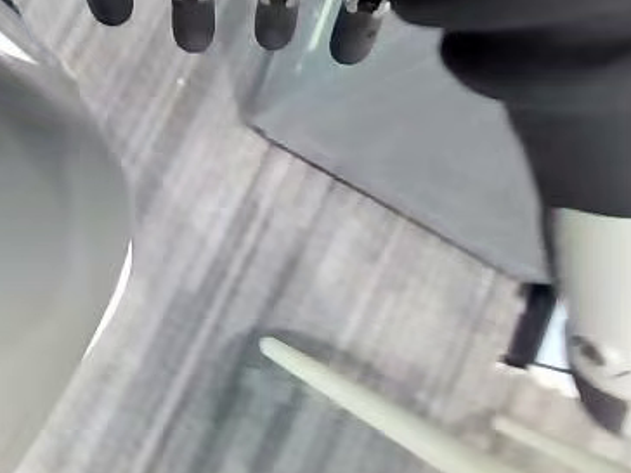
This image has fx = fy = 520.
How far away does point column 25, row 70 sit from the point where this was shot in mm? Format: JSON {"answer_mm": 161}
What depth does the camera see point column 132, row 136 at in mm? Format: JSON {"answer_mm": 624}
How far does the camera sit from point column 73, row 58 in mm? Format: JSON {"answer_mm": 595}
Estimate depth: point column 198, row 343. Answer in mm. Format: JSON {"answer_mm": 657}
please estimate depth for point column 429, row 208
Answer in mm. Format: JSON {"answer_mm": 761}
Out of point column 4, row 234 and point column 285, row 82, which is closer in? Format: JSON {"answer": "point column 4, row 234"}
